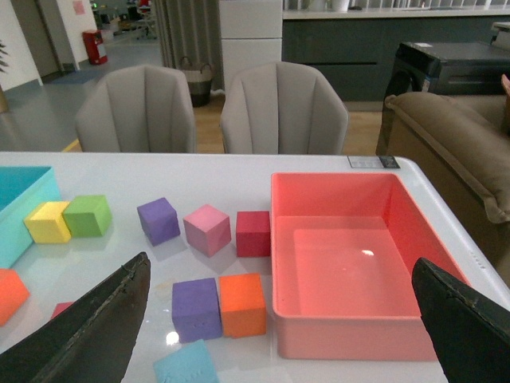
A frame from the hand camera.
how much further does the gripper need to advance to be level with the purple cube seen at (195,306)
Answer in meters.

~0.212 meters.

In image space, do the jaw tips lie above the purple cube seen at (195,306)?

Yes.

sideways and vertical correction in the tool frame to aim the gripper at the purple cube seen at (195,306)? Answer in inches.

Left by 3.4 inches, down by 10.5 inches.

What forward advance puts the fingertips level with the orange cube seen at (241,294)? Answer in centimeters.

~22.9 centimeters.

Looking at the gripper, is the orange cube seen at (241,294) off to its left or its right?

Left.

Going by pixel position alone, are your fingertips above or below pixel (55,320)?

Above.

